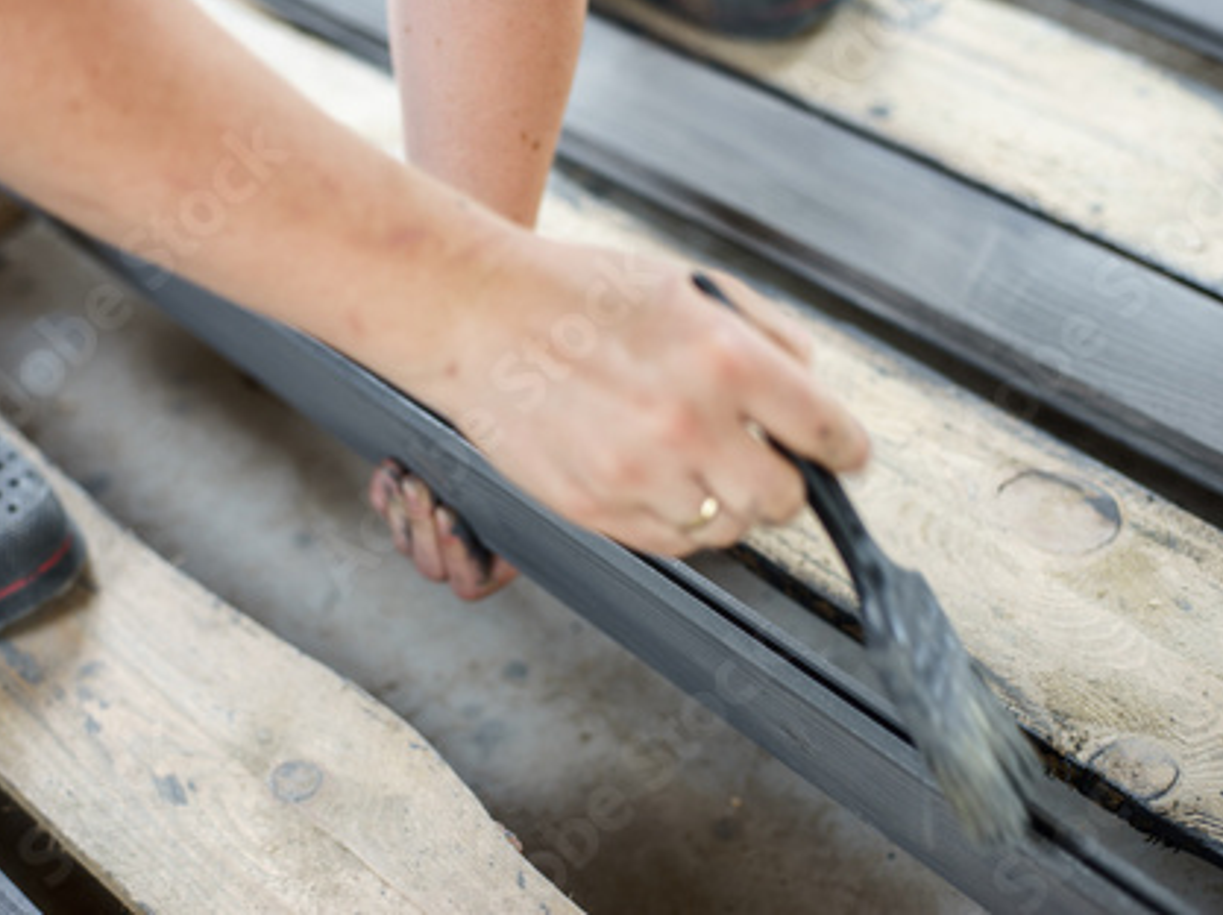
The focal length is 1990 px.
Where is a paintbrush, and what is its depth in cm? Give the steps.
Pixel: (928, 667)
Opposite edges: (699, 274), (1022, 837)
Size in pixels = √((1022 − 699)² + (837 − 274)²) = 649 px
Real size ≈ 22.0 cm
Depth = focal length × real size / size in pixels = 1990 × 22.0 / 649 = 67.5 cm
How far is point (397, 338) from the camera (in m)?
0.68
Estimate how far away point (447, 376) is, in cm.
68.3
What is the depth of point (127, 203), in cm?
66.8
